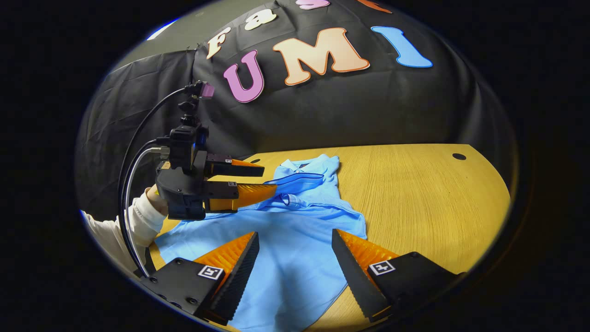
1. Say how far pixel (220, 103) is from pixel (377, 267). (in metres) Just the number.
0.974
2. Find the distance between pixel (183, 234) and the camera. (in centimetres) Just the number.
23.5
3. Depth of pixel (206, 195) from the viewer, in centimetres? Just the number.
13.7
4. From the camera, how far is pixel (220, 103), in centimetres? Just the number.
71.5
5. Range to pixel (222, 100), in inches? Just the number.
27.3
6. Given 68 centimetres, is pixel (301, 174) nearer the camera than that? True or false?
true
